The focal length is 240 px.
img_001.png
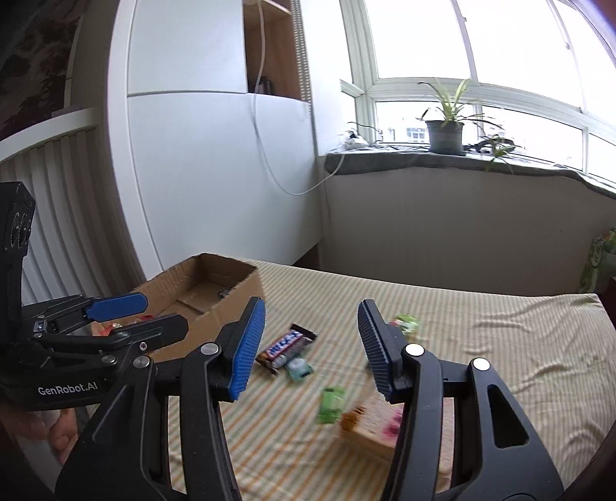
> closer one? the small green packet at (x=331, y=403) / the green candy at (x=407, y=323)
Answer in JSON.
{"estimate": "small green packet"}
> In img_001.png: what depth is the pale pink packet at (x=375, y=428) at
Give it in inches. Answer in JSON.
{"estimate_in": 5}
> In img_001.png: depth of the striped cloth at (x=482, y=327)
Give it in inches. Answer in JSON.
{"estimate_in": 10}
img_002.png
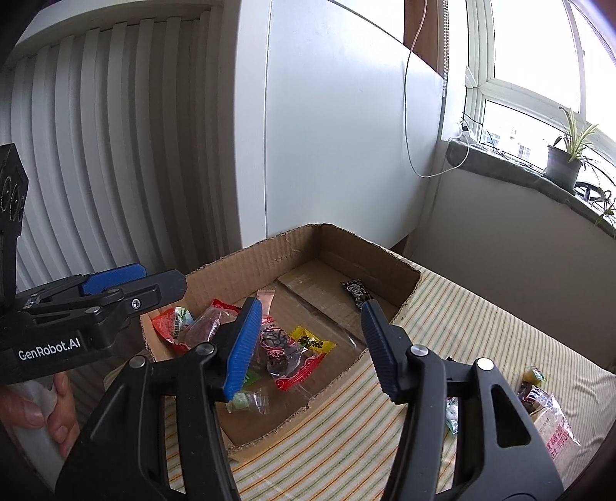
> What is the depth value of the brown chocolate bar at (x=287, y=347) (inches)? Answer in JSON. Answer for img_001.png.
{"estimate_in": 10}
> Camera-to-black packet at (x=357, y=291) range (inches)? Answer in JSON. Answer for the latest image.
{"estimate_in": 11}
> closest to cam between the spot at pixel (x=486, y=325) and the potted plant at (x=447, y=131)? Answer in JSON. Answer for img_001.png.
{"estimate": "spot at pixel (x=486, y=325)"}
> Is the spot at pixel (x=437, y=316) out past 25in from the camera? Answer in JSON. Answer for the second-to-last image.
{"estimate": false}
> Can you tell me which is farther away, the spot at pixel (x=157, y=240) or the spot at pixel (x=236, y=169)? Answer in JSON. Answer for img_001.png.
{"estimate": "spot at pixel (x=236, y=169)"}
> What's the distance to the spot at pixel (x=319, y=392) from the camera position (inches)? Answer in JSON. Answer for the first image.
{"estimate_in": 8}
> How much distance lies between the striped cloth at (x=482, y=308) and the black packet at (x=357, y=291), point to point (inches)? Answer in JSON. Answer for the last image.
{"estimate_in": 8}
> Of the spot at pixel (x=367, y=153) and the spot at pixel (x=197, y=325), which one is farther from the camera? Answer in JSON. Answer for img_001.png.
{"estimate": "spot at pixel (x=367, y=153)"}
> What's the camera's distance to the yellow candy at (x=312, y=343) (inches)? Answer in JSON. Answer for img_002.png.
{"estimate_in": 8}
